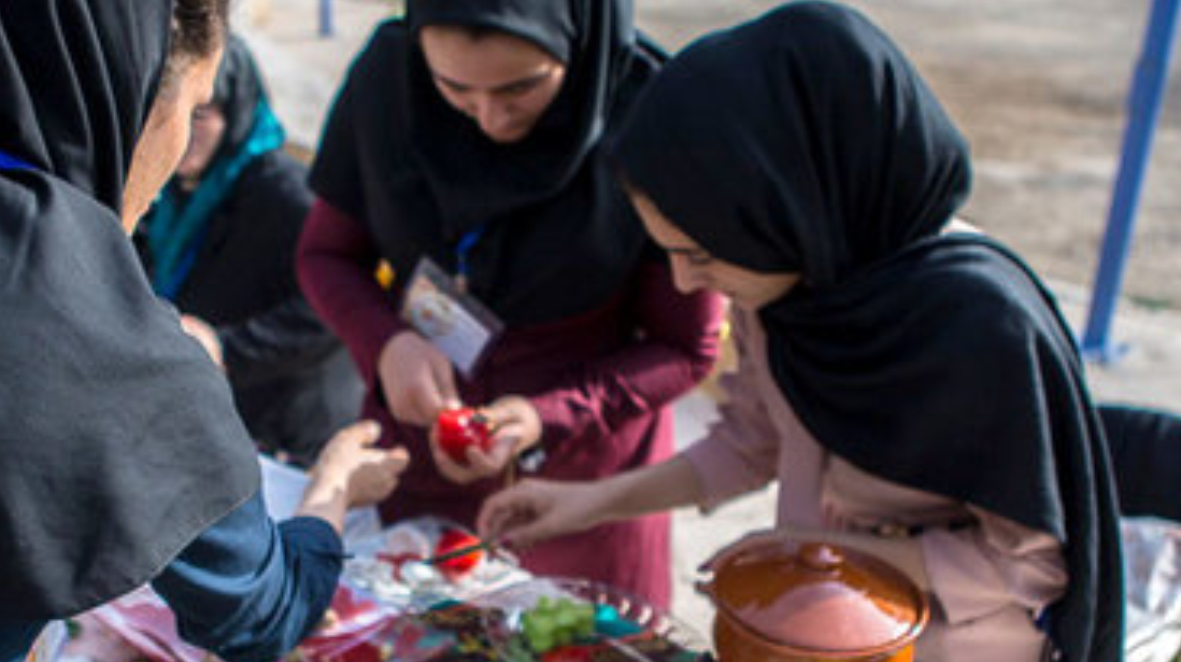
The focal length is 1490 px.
Find the depth of the girl wearing black scarf located at (882, 366). -> 1.54m.
